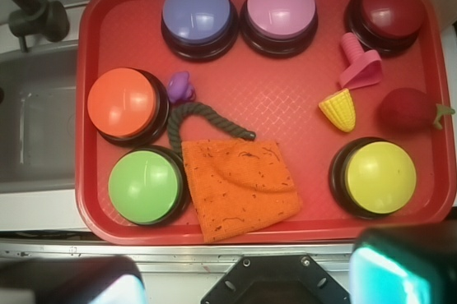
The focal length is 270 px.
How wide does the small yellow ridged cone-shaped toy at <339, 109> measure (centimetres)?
3.0 centimetres
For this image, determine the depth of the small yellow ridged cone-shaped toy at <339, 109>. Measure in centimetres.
27.7 centimetres
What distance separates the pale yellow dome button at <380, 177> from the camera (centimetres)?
26.2 centimetres
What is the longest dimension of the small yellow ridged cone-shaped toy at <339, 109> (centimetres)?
4.4 centimetres
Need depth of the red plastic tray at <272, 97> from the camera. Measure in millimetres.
300 millimetres
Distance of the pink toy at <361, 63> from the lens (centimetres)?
26.6 centimetres
